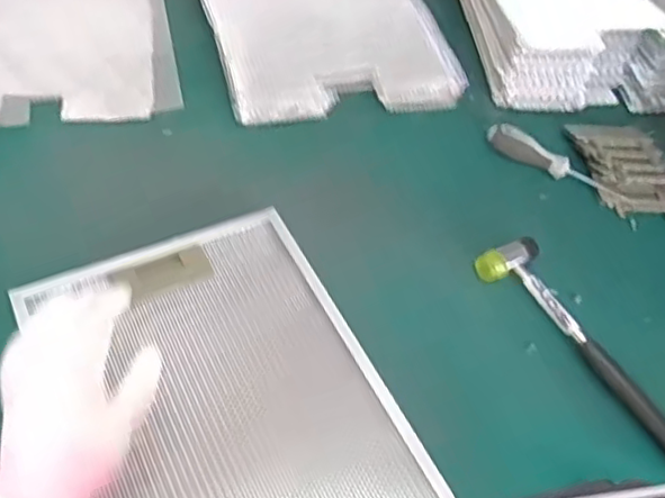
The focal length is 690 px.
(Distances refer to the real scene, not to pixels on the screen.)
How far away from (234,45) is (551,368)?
0.462 m

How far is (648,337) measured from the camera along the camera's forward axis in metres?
0.675

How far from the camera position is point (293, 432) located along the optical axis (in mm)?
555

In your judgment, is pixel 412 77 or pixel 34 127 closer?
pixel 34 127

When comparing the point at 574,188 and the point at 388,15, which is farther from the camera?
the point at 388,15

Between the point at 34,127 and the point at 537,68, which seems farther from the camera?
the point at 537,68

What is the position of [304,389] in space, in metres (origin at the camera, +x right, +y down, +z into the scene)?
(-0.024, 0.115, 0.575)

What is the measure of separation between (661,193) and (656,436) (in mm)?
281

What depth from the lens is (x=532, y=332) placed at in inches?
25.52

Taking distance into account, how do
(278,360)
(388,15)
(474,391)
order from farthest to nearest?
(388,15) → (474,391) → (278,360)

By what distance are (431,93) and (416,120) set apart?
0.125 feet

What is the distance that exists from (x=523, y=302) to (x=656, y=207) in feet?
0.693

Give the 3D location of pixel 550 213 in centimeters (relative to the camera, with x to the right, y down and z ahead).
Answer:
(22.1, -3.8, 74.2)

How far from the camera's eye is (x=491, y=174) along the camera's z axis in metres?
0.765

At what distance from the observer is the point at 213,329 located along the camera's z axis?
0.592 m

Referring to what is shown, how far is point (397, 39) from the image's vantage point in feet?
2.663

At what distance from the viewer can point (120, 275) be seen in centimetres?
59.9

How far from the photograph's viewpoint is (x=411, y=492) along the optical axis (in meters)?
0.532

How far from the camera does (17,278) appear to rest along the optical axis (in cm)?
71.5

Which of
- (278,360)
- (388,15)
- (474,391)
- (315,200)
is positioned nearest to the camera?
(278,360)

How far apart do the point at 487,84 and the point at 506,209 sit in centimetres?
18.6

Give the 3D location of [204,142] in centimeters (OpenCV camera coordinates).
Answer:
(-14.2, -11.9, 75.5)

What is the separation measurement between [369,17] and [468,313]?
1.250 feet
